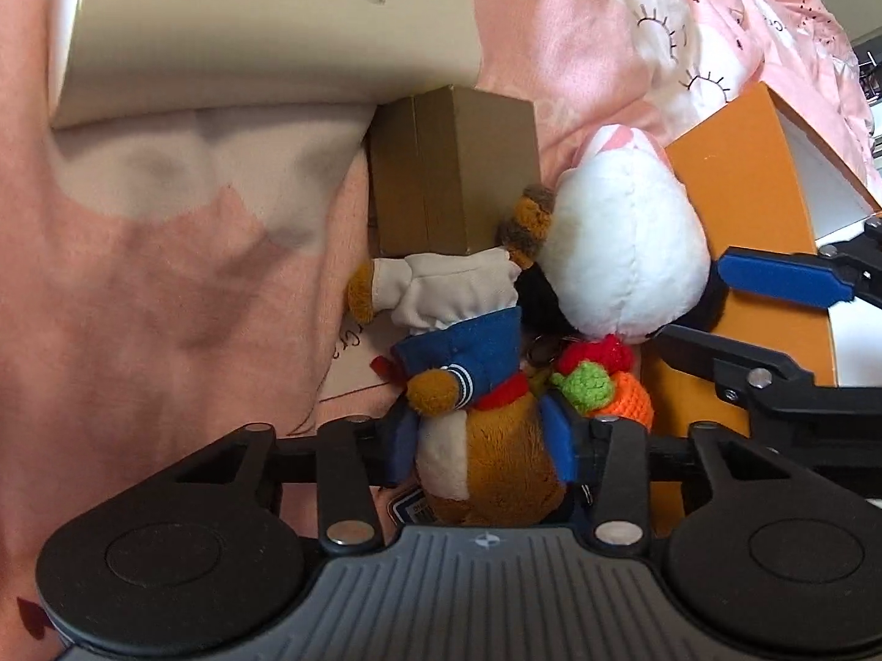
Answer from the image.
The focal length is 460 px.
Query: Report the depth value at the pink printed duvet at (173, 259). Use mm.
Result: 84
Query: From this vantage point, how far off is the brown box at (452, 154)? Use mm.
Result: 146
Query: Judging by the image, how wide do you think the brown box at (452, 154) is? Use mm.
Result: 67
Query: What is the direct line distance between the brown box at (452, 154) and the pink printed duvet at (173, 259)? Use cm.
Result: 9.3
